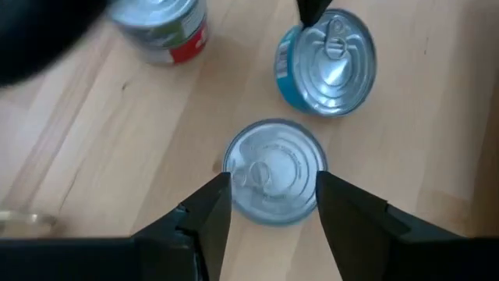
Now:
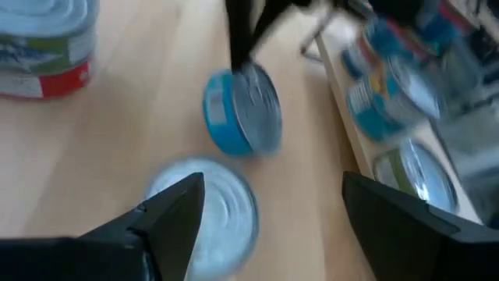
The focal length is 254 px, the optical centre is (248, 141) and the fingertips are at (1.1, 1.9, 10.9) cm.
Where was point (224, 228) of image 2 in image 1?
[290, 187]
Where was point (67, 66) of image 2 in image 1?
[184, 39]
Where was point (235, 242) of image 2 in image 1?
[300, 201]
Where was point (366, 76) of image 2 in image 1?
out of view
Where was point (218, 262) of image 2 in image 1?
[283, 216]
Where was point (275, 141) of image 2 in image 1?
[358, 101]
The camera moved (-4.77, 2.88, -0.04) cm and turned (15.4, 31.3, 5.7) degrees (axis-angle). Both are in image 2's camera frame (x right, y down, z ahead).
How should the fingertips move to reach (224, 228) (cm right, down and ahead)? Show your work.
Same point in image 1: (290, 187)
Lens distortion: small
Corrected for the turn = (290, 187) rotated by (-15.4, -31.3, -5.7) degrees = (152, 273)
Shift in x = 152 − 224 = -72 px
Pixels from centre = 152 − 248 = -96 px
Depth = (focal length × move right − pixels from centre × move ahead) ÷ shift = (254 × (-4.77) − (-96) × (-0.04)) ÷ (-72) = (-1211.58 − 3.84) ÷ (-72) = -1215.42 ÷ (-72) = 16.9 cm
Right of the camera = (x − centre x) × depth ÷ focal length = (224 − 248) × 16.9 ÷ 254 = -1.6 cm
Down from the camera = (y − centre y) × depth ÷ focal length = (228 − 141) × 16.9 ÷ 254 = 5.8 cm
From the fingertips = (right, down, depth) − fingertips = (-1.6, 5.8, 16.9) − (1.1, 1.9, 10.9) = (-2.7, 3.9, 6.0) cm
Would the fingertips close on that exact spot? no
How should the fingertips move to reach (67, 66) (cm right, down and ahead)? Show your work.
Same point in image 1: (184, 39)
Lens distortion: small
Corrected for the turn = (184, 39) rotated by (-15.4, -31.3, -5.7) degrees = (-6, 108)
Shift in x = -6 − 67 = -73 px
Pixels from centre = -6 − 248 = -254 px
Depth = (focal length × move right − pixels from centre × move ahead) ÷ shift = (254 × (-4.77) − (-254) × (-0.04)) ÷ (-73) = (-1211.58 − 10.16) ÷ (-73) = -1221.74 ÷ (-73) = 16.7 cm
Right of the camera = (x − centre x) × depth ÷ focal length = (67 − 248) × 16.7 ÷ 254 = -11.9 cm
Down from the camera = (y − centre y) × depth ÷ focal length = (66 − 141) × 16.7 ÷ 254 = -4.9 cm
From the fingertips = (right, down, depth) − fingertips = (-11.9, -4.9, 16.7) − (1.1, 1.9, 10.9) = (-13.0, -6.8, 5.8) cm
Would the fingertips close on that exact spot? no
